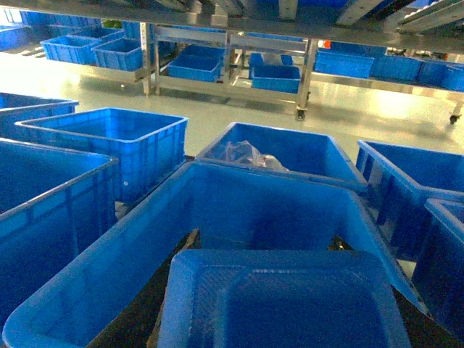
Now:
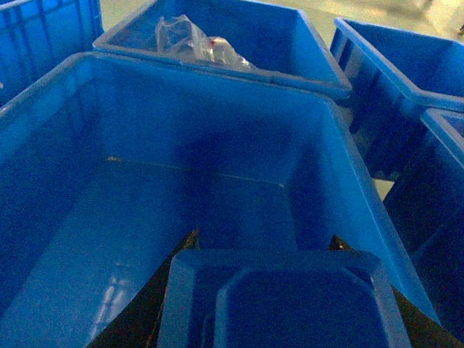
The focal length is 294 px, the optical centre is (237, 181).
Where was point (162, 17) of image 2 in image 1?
[229, 142]
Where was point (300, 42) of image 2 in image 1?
[331, 157]
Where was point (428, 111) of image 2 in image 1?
[428, 200]
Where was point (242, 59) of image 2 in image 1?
[286, 169]
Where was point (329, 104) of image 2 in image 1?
[351, 194]
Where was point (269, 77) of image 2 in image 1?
[307, 176]
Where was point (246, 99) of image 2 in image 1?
[292, 191]
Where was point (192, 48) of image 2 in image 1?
[250, 161]
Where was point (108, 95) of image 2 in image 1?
[200, 188]
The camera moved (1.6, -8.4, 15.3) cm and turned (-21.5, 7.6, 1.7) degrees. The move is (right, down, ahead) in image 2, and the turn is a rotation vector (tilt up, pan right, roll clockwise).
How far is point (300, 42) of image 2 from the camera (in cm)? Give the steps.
Match in image 1: (331, 157)
Lens distortion: small
Without the rotation = (331, 157) rotated by (21.5, -7.6, -1.7) degrees = (294, 37)
Shift in x = 294 - 300 = -6 px, too small to triangulate
Estimated depth: about 65.8 cm
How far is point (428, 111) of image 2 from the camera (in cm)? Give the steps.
Match in image 1: (428, 200)
Lens distortion: small
Without the rotation = (428, 200) rotated by (21.5, -7.6, -1.7) degrees = (383, 84)
Shift in x = 383 - 428 = -45 px
Pixels from centre = 383 - 237 = 146 px
Depth = (focal length * move right - pixels from centre * move ahead) / shift = (294 * 1.6 - 146 * 15.3) / (-45) = (470.4 - 2233.8) / (-45) = -1763.4 / (-45) = 39.2 cm
